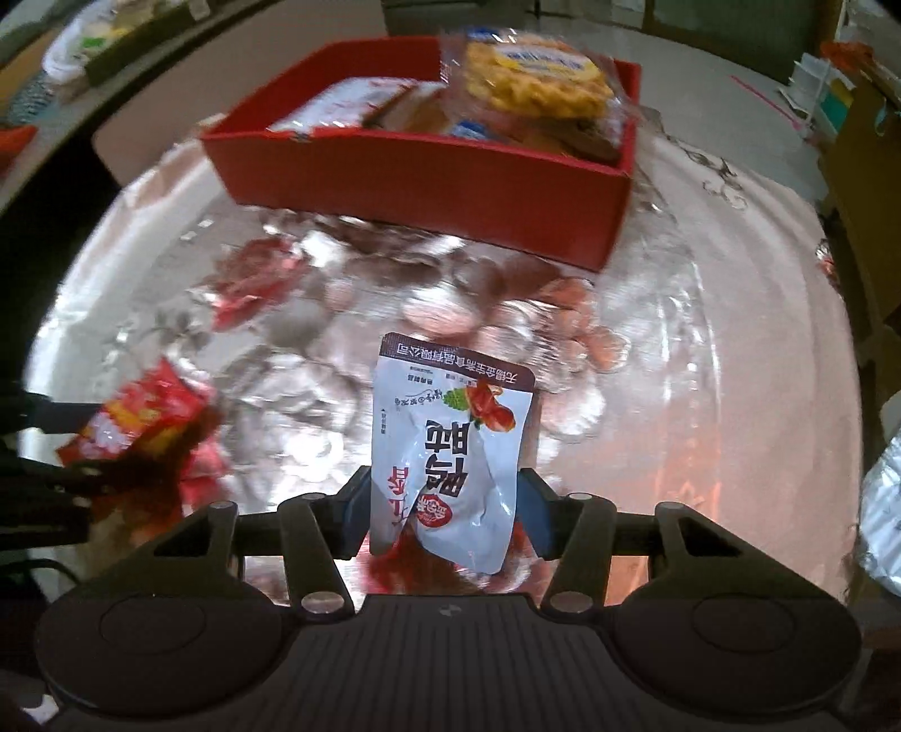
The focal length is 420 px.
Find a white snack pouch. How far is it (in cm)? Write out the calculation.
Pixel: (451, 451)
Endpoints: (372, 442), (517, 466)
Size in pixels = √((517 − 372)² + (466 − 442)²) = 147 px
True size ≈ 5.2 cm
Depth = focal length × true size / size in pixels = 420 × 5.2 / 147 = 14.9 cm
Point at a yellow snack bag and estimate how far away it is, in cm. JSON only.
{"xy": [535, 74], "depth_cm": 16.3}
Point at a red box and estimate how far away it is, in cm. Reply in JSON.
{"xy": [428, 186], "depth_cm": 21.3}
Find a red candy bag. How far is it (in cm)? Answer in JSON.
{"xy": [141, 417], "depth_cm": 18.7}
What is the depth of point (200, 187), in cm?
31.1
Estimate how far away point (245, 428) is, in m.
0.203
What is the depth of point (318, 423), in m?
0.201
